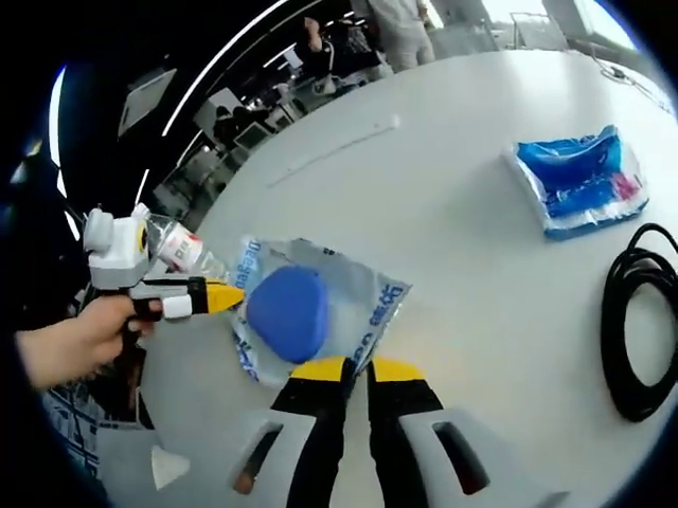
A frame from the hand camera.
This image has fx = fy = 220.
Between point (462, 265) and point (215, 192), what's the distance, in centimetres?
~497.1 centimetres
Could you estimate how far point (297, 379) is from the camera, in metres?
Somewhere near 0.080 metres.
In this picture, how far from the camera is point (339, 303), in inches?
Roughly 6.1 inches.
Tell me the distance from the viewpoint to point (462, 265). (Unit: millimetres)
I'd say 135 millimetres.
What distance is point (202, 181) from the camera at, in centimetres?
Close to 381.5 centimetres.
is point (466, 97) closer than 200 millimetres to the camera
No.
